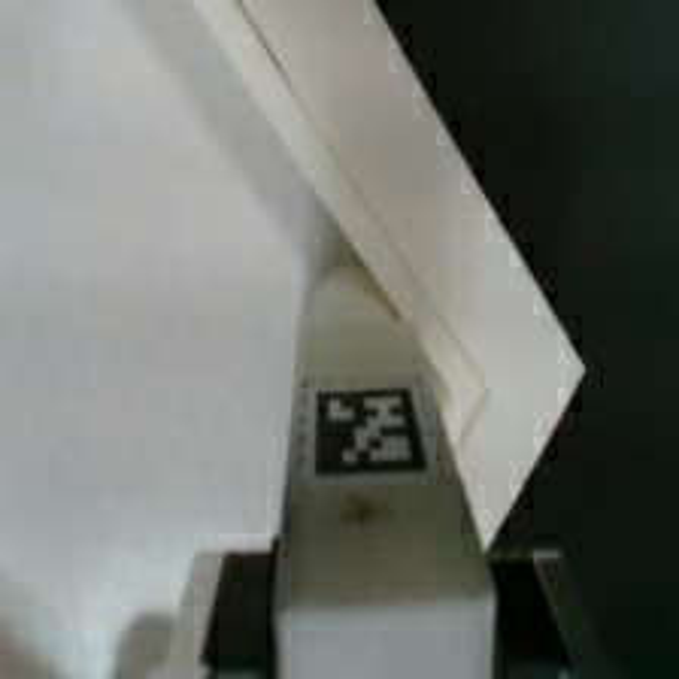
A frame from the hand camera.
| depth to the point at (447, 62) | 14.3cm |
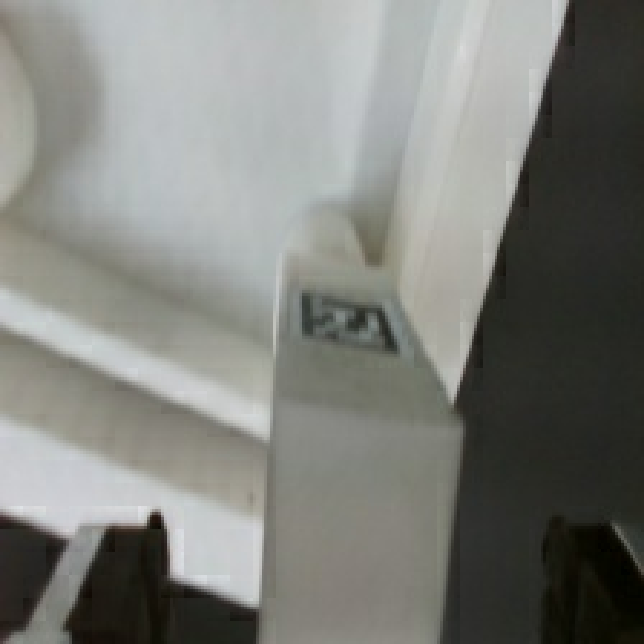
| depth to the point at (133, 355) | 14.9cm |
